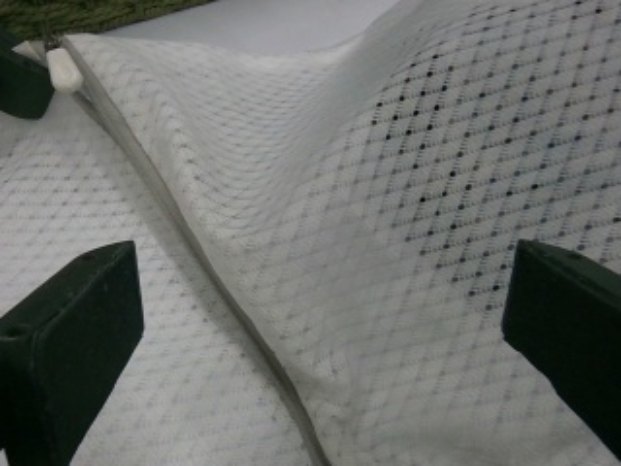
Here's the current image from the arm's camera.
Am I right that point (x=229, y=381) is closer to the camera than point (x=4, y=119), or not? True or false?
True.

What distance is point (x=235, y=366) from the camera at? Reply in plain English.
Point (x=235, y=366) appears at a camera distance of 14.6 centimetres.

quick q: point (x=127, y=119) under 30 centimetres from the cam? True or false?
True.

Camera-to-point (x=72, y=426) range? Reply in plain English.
In camera coordinates, point (x=72, y=426) has a depth of 6.6 centimetres.

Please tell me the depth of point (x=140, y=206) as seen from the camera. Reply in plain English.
Point (x=140, y=206) lies at roughly 17.9 centimetres from the camera.

